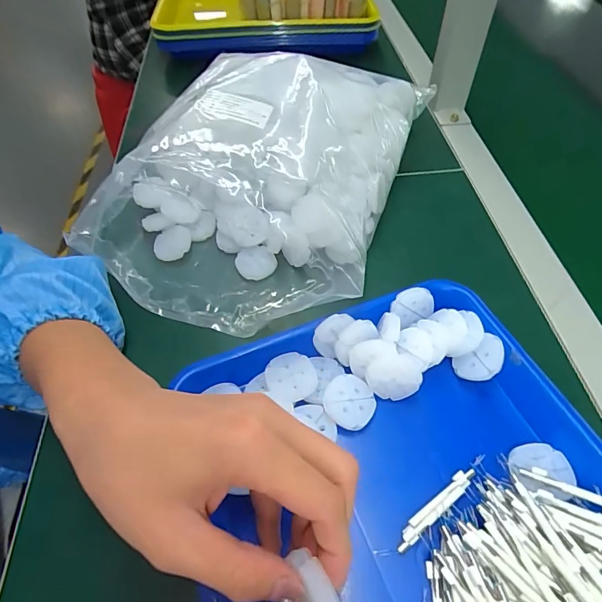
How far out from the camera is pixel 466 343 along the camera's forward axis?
0.298 m

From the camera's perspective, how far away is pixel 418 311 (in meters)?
0.320

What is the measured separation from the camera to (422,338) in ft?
0.992

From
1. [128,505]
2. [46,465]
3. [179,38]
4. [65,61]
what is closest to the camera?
[128,505]

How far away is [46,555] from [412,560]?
0.776 ft

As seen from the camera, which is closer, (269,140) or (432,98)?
(269,140)

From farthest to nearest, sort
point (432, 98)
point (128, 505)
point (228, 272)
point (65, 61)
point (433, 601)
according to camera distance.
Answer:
point (65, 61), point (432, 98), point (228, 272), point (433, 601), point (128, 505)

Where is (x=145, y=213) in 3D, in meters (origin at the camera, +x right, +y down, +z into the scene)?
(-0.158, -0.089, 0.421)

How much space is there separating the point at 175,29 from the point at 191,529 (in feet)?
2.349

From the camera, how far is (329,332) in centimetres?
30.1

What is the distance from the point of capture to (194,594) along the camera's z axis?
0.282 meters

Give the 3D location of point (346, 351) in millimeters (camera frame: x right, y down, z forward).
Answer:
(33, 37, 298)

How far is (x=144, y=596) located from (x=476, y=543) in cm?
21.8

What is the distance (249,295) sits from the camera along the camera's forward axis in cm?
36.6

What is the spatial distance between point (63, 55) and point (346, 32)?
3.397 ft

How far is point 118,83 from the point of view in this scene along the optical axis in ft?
3.928

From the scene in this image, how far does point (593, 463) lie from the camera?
0.816ft

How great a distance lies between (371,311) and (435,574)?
0.555 feet

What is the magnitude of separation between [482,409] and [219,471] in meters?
0.200

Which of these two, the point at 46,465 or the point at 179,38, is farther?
the point at 179,38

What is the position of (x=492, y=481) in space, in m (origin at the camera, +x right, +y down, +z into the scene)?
(0.118, 0.112, 0.256)

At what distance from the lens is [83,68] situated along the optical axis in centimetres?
121.5

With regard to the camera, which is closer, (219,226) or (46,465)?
(46,465)
